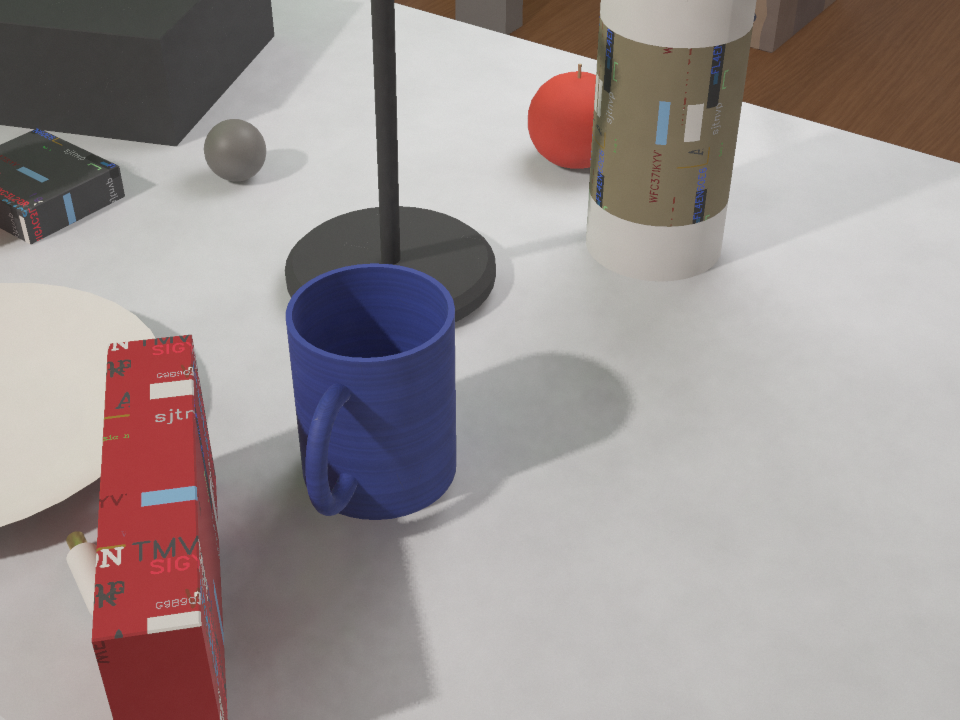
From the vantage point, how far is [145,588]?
475 millimetres

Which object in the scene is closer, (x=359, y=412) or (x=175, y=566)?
(x=175, y=566)

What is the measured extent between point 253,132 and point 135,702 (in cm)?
48.7

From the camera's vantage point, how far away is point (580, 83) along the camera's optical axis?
875 millimetres

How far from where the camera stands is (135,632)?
0.459 metres

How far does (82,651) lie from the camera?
567mm

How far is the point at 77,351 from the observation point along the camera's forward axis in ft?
2.380

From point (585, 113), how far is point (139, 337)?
0.339 meters

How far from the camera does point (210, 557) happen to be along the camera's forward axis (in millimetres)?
549

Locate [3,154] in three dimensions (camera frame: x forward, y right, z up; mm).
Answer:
(874, -326, 140)

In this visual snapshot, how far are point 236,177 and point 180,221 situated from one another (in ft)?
0.174

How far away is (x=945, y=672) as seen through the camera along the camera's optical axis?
0.560 metres

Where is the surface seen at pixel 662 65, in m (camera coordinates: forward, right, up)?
(0.712, 0.102, 0.164)

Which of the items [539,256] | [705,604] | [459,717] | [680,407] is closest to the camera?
[459,717]

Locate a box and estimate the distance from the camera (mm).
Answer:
(158, 540), 495 mm

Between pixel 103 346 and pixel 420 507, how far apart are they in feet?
0.713

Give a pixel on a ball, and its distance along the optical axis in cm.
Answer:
(235, 150), 86.6 cm

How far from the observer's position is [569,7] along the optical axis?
3.301 meters

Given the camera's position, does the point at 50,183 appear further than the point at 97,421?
Yes
